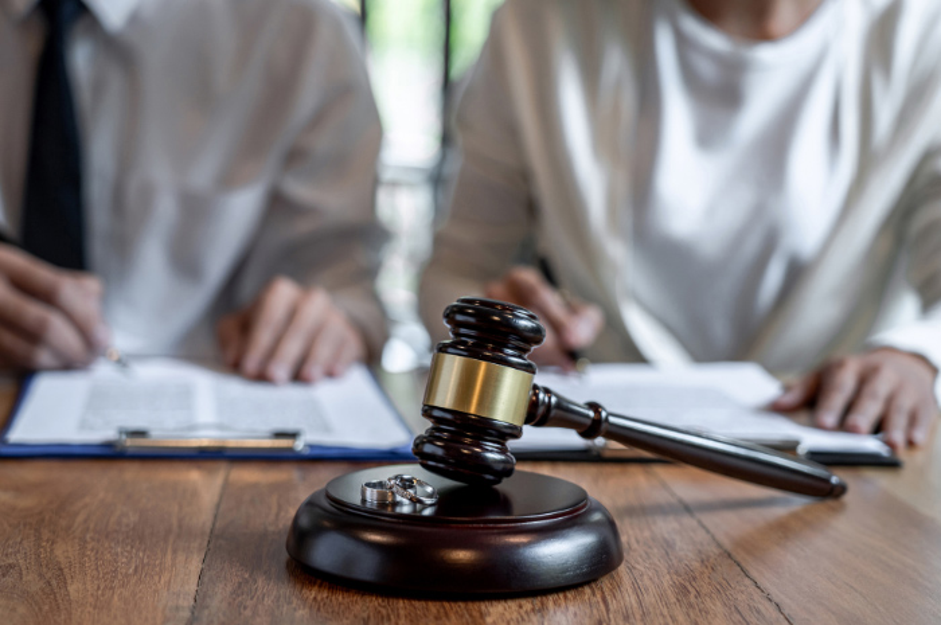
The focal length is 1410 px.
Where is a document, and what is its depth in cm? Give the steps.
Position in the image: (203, 407)
Edges: (22, 403), (397, 415)
Span in pixels = sqrt((397 - 22)^2 + (415 - 403)^2) = 375 px
Real span: about 21.3 cm
Distance from the camera = focal length * real span / span in pixels = 1410 * 21.3 / 375 = 80.1 cm
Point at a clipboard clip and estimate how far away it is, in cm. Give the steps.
Position in the image: (209, 442)
Edges: (114, 441), (304, 445)
Span in pixels = sqrt((304 - 114)^2 + (445 - 441)^2) = 190 px
Real span: about 9.8 cm
Distance from the camera = focal length * real span / span in pixels = 1410 * 9.8 / 190 = 72.7 cm
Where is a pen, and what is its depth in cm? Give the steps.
Position in the image: (567, 303)
Edges: (545, 257), (582, 370)
Span in pixels = sqrt((582 - 545)^2 + (370 - 257)^2) = 119 px
Real span: about 8.5 cm
Distance from the camera = focal length * real span / span in pixels = 1410 * 8.5 / 119 = 100.7 cm
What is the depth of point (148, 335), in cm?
116.6
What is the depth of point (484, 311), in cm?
58.2
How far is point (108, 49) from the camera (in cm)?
113.6
